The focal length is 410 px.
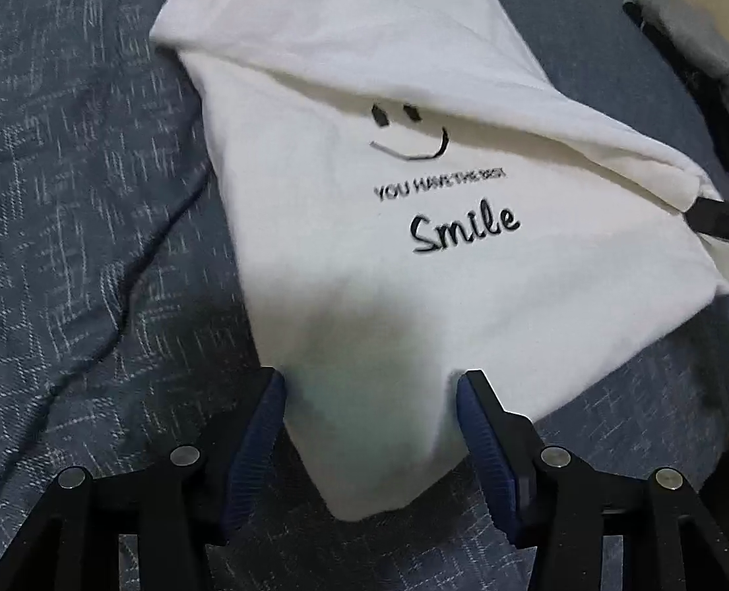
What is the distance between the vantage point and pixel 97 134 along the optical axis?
13.1 centimetres

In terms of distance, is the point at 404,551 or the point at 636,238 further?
the point at 636,238

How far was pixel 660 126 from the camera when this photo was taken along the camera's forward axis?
309mm

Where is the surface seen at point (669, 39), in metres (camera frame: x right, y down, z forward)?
(0.422, -0.341, 0.355)

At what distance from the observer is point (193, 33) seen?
5.39 inches

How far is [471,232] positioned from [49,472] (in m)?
0.189

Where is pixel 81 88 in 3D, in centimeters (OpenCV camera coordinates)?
(-12.4, -8.7, 12.8)

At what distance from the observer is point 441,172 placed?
165mm

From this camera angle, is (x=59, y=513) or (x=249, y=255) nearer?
(x=59, y=513)

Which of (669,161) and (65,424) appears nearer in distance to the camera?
(65,424)

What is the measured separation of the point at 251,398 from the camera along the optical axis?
0.101 meters

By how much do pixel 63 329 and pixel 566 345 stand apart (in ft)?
0.640

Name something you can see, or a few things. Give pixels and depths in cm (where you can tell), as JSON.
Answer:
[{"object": "white T-shirt", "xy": [434, 242], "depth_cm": 15.5}, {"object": "bed", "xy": [5, 149]}]

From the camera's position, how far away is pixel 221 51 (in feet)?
0.463

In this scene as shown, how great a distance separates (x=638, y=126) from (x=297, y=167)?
0.337 meters

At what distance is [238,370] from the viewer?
14.0 centimetres

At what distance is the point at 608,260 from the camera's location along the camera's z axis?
165 millimetres
